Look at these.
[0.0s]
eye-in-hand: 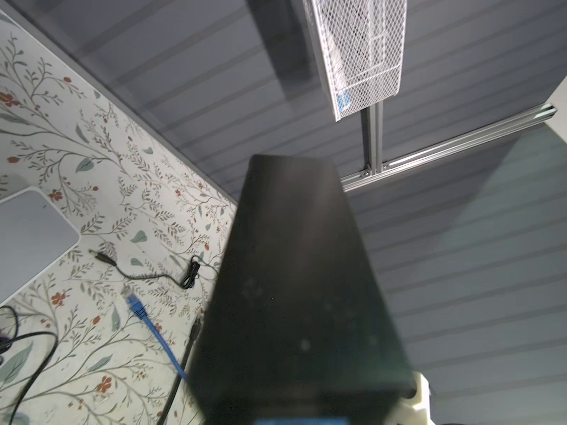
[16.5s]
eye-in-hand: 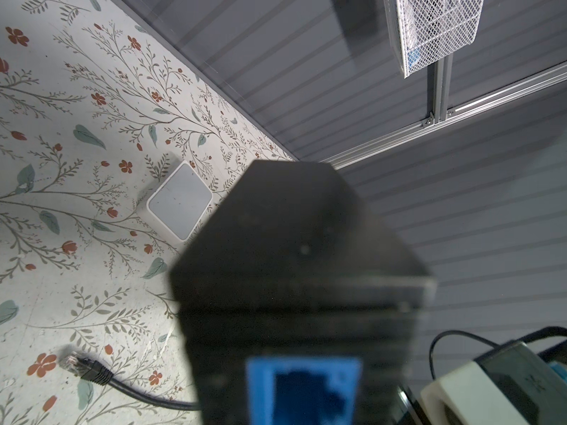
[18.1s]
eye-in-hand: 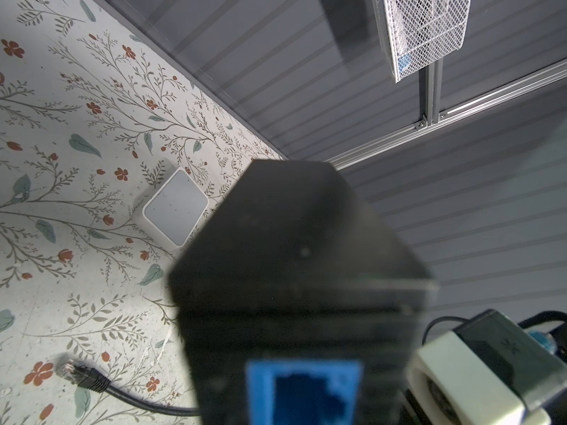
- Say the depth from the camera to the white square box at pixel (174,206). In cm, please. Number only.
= 33.9
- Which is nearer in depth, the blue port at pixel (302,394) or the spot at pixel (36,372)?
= blue port at pixel (302,394)
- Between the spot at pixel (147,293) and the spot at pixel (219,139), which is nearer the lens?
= spot at pixel (147,293)
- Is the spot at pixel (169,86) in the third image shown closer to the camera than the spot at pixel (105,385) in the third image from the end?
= No
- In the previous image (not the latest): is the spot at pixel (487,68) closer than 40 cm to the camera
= No
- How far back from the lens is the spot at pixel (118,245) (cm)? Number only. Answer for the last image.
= 28.3
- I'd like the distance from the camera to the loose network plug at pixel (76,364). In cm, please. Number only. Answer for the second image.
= 21.4
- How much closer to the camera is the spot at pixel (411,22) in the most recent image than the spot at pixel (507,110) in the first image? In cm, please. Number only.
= 30.0
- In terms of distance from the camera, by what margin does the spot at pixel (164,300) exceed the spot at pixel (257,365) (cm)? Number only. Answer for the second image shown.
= 26.2
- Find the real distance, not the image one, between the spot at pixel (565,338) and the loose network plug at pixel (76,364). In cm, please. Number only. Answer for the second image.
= 38.1
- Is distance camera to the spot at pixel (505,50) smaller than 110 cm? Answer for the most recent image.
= Yes
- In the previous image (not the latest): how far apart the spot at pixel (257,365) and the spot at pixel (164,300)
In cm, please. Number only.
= 31.0
